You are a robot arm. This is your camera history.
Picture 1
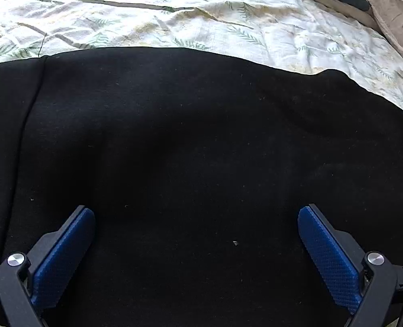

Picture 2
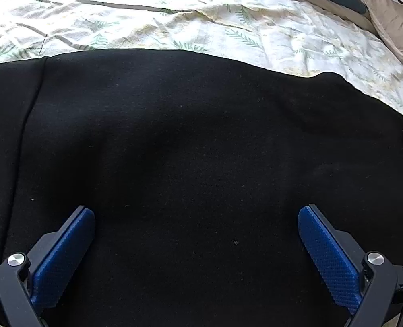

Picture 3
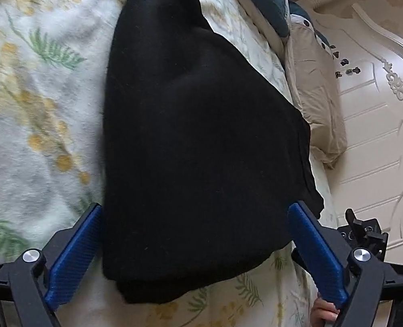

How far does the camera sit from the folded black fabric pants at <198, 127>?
~14.3 cm
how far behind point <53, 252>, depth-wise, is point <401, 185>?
~63.6 cm
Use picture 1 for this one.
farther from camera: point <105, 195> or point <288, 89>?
Point <288, 89>
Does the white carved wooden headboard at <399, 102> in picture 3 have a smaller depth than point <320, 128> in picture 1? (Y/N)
N
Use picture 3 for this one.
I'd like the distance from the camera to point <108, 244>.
~10.6 cm
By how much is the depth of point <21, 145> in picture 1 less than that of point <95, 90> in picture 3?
3.0 cm
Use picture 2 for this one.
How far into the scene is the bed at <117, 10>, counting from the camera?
~25.4 cm
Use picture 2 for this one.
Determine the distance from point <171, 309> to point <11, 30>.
~29.7 cm
